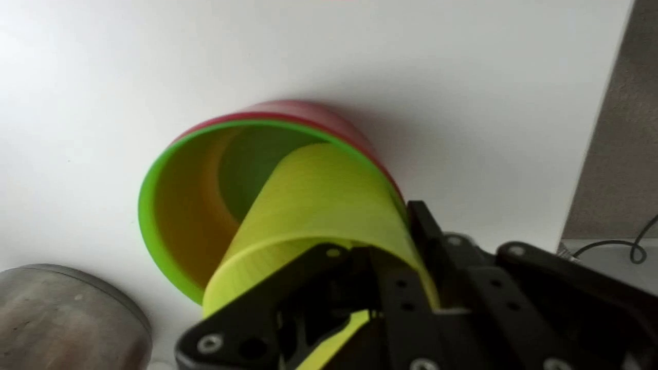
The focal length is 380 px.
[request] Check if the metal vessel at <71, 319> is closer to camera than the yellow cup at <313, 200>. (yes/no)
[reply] No
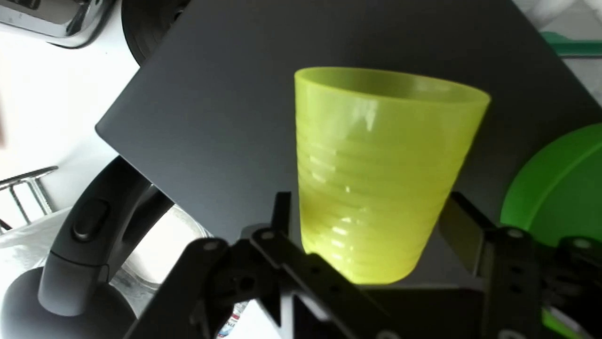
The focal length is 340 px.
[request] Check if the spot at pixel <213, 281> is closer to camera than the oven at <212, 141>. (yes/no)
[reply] Yes
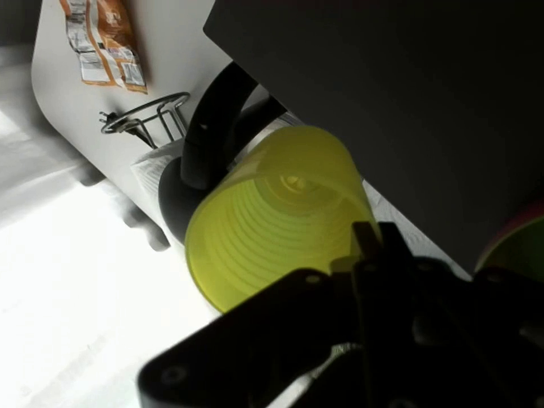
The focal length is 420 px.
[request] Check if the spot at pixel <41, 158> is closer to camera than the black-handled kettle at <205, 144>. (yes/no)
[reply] No
